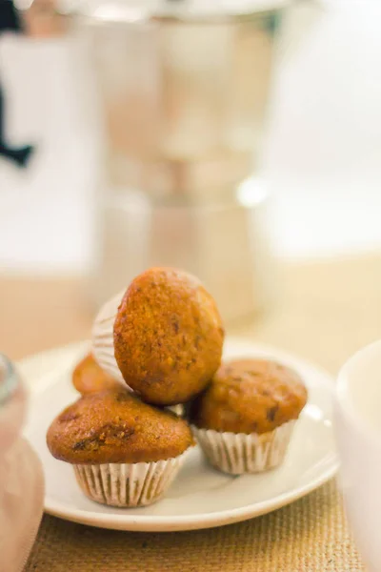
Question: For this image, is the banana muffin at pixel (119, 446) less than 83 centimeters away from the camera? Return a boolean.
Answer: True

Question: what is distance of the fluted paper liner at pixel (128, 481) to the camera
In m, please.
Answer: About 0.593 meters

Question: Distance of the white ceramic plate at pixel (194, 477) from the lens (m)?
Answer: About 0.636 meters

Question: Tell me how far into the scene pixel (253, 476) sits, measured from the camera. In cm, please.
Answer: About 63.3 centimeters

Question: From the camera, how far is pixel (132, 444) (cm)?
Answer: About 58.1 centimeters

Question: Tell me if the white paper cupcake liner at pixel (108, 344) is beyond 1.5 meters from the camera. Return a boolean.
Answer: False

